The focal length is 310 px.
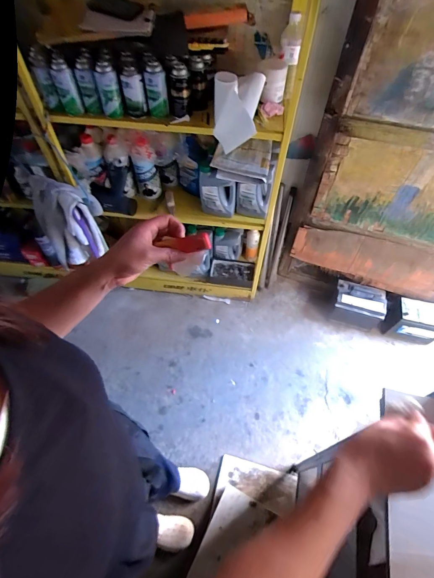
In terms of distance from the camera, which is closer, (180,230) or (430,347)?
(180,230)

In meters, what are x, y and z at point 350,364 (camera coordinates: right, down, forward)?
(0.669, 0.378, 1.579)

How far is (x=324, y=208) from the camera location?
1.43 m

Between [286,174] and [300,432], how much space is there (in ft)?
3.90

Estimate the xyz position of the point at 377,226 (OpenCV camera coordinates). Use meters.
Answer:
(0.712, -0.279, 1.398)

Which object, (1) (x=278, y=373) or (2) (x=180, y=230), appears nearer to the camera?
(2) (x=180, y=230)

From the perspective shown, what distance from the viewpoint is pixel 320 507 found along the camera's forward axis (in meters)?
0.32

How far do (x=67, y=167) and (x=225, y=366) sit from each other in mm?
1118

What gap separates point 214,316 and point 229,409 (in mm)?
499

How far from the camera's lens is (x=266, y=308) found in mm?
1818

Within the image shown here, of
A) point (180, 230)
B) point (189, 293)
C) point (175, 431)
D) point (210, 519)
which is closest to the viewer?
point (180, 230)

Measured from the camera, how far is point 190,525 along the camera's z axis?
47.86 inches

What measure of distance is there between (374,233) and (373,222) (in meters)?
0.06

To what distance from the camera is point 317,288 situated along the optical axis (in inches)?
71.79

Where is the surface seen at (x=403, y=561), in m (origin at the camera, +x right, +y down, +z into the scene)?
(0.205, 0.299, 0.345)

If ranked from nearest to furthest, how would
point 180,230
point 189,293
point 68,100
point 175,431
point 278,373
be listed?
point 180,230 < point 68,100 < point 175,431 < point 278,373 < point 189,293

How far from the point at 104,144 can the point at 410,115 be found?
1.09 metres

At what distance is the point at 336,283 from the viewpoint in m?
1.77

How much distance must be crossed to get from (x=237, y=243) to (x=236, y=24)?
883 mm

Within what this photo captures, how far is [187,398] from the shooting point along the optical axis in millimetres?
1507

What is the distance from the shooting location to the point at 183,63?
36.71 inches

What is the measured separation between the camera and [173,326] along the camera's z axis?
1701 millimetres

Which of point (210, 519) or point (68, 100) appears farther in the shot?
point (210, 519)
